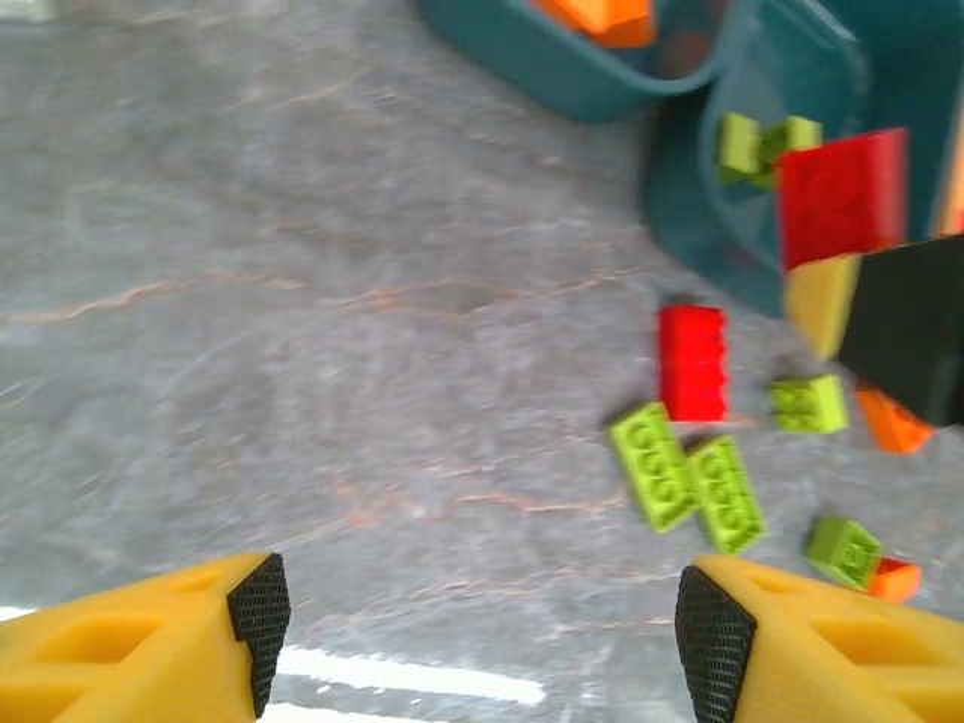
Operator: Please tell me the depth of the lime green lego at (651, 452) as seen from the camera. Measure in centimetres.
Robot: 32.0 cm
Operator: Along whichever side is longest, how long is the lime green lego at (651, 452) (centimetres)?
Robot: 6.5 cm
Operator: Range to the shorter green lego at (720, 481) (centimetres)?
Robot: 33.7 cm
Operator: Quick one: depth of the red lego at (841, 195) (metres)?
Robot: 0.200 m
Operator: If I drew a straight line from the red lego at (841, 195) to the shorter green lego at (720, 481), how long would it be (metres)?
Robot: 0.186 m
